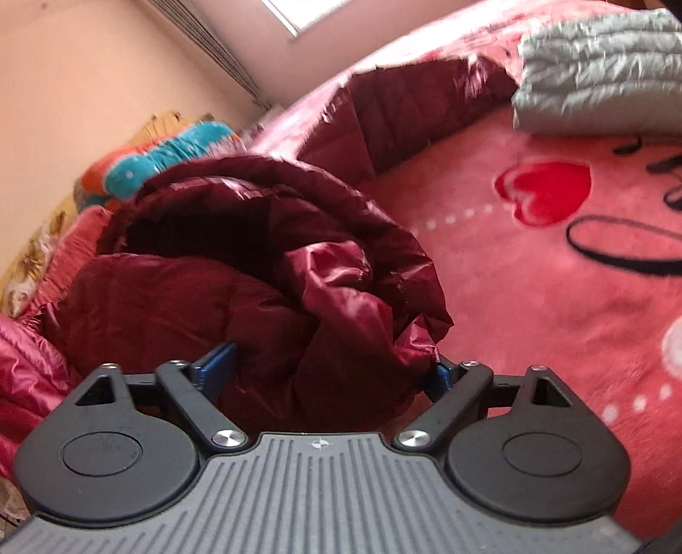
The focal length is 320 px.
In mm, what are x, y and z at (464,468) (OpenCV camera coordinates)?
(23, 35, 46)

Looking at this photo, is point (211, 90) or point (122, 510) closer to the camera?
point (122, 510)

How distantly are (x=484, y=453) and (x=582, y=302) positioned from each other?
0.151m

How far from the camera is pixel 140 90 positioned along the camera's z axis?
61.83 inches

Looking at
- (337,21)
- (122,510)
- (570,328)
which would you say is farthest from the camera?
(337,21)

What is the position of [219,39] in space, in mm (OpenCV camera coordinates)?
(-971, -1953, 1952)

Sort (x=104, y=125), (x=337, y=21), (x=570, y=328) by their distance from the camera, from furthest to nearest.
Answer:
1. (x=337, y=21)
2. (x=104, y=125)
3. (x=570, y=328)

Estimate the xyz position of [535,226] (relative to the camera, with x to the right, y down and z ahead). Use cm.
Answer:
(14.7, -3.7, 20.2)

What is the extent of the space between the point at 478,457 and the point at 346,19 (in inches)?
107.59

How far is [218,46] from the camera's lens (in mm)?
1940

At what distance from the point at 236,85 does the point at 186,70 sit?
1.537 feet

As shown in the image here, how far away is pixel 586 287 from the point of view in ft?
0.488

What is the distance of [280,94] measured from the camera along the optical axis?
2.360 m

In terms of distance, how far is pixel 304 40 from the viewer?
2.017 meters

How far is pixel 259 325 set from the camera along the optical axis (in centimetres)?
14.0

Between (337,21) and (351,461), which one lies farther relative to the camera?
(337,21)

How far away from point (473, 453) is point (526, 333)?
0.138 meters

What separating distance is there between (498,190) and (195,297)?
25.1cm

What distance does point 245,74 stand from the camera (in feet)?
7.099

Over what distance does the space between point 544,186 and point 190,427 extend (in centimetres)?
28.2

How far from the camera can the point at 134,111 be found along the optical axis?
152.1cm

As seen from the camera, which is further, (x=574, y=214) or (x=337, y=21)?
(x=337, y=21)

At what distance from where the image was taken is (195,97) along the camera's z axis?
1.976 m
